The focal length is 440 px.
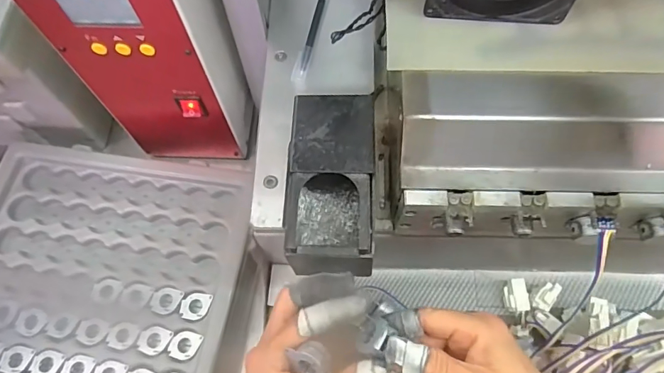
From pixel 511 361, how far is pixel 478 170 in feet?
0.377

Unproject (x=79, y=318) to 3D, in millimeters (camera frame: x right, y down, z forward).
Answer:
(-242, 127, 421)

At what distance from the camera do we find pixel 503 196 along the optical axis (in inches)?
10.69

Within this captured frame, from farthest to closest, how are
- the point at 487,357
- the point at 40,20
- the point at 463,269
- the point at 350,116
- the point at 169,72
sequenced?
the point at 463,269, the point at 169,72, the point at 40,20, the point at 350,116, the point at 487,357

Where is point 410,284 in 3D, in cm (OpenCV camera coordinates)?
(7.6, 9.5, 42.5)

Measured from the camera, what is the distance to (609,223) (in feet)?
0.892

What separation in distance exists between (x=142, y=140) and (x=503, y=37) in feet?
1.331

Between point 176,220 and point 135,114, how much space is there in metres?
0.117

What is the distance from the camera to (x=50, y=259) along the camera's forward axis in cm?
45.4

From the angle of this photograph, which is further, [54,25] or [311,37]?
[311,37]

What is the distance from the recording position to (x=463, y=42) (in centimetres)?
28.6

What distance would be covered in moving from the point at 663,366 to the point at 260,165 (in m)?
0.351

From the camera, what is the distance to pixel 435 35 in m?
0.286

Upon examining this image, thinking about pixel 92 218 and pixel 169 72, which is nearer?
pixel 169 72

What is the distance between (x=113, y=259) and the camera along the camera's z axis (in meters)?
0.452

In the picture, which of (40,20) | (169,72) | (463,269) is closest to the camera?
(40,20)

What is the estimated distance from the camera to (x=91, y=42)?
35.2cm

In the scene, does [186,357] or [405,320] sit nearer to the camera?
[405,320]

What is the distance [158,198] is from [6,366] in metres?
0.202

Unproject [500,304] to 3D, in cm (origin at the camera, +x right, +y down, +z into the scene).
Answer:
(16.0, 11.2, 41.6)

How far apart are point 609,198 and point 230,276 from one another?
322mm

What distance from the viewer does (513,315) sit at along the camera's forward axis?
0.409 m

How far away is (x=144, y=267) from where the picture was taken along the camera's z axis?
1.463ft
